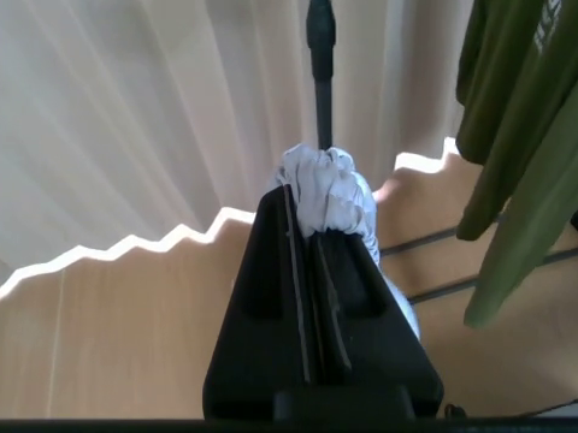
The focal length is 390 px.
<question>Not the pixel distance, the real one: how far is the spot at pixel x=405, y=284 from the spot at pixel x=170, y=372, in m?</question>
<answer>approx. 0.666 meters</answer>
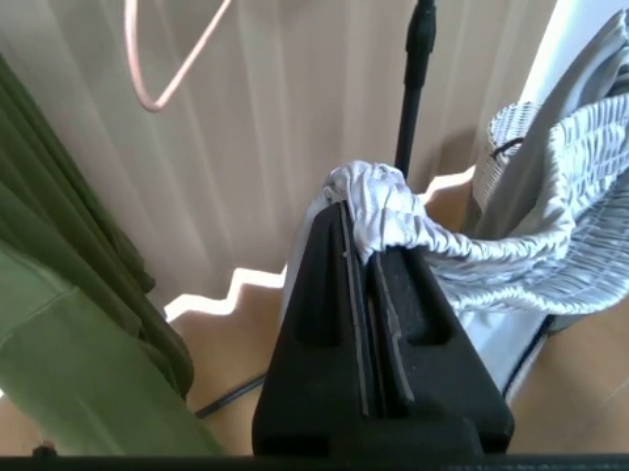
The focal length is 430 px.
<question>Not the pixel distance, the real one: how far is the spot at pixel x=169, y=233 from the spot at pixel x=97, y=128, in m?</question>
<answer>approx. 0.277 meters</answer>
